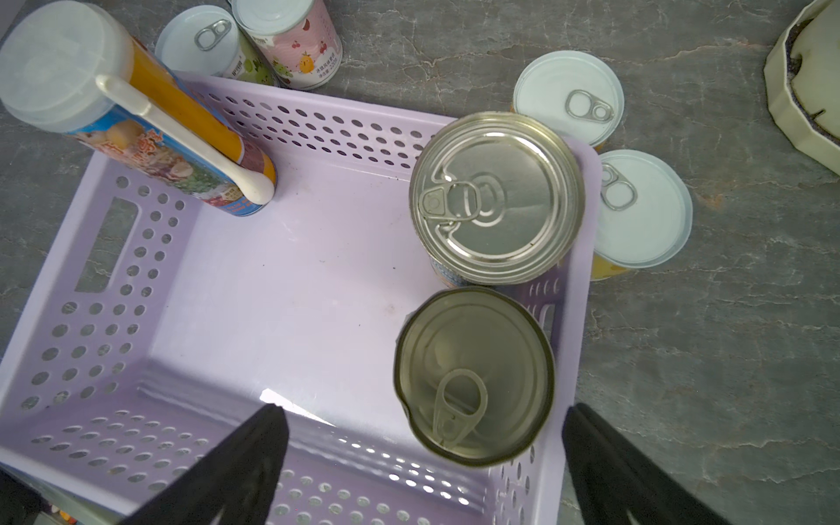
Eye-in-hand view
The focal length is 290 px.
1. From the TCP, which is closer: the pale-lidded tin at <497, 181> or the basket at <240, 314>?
When the pale-lidded tin at <497, 181> and the basket at <240, 314> are compared by distance to the fingertips, the closer is the pale-lidded tin.
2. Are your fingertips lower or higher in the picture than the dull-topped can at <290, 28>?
The fingertips are lower in the picture.
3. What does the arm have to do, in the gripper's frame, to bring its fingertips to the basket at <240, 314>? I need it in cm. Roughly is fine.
In the end effector's own frame, reaching the basket at <240, 314> takes a move of 16 cm left, 7 cm down and 15 cm forward.
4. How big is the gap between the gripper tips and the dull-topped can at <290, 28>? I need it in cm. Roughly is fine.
Distance from the fingertips to the dull-topped can at <290, 28>: 29 cm.
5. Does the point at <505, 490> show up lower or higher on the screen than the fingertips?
In the photo, the point at <505, 490> appears lower than the fingertips.
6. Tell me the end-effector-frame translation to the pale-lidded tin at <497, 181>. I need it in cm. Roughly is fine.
In the end effector's own frame, reaching the pale-lidded tin at <497, 181> takes a move of 4 cm right, 5 cm up and 8 cm forward.
